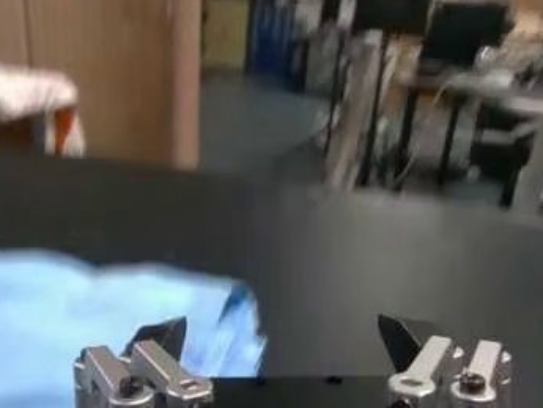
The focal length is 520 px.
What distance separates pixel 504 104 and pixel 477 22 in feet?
8.224

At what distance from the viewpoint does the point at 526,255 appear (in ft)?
1.649

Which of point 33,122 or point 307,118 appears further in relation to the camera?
point 307,118

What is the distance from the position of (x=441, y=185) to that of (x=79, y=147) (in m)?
2.705

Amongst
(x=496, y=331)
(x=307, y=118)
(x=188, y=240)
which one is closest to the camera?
(x=496, y=331)

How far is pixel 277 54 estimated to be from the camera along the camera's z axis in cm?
679.3

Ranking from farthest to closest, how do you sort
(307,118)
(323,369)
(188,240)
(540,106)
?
1. (307,118)
2. (540,106)
3. (188,240)
4. (323,369)

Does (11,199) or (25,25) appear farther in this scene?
(25,25)

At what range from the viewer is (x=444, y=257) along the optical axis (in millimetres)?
482

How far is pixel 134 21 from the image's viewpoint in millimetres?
1884

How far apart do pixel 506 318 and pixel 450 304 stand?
4.0 cm

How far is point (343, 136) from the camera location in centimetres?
263.7

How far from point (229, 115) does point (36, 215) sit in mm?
4402

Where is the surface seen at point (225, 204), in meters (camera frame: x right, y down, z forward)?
(-0.049, 0.000, 0.554)

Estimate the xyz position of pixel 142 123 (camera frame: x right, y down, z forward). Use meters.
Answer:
(-0.514, -0.319, 2.049)

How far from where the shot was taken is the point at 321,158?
380.8 centimetres

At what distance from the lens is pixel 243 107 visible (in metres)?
5.227

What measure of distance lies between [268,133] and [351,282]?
4.009 m

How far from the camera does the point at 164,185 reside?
23.43 inches

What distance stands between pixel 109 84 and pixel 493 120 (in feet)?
9.264

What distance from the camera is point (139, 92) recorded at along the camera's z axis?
1.996 m

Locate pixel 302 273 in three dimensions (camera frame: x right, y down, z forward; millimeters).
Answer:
(26, 57, 430)

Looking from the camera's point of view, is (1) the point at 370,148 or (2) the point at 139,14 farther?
(1) the point at 370,148
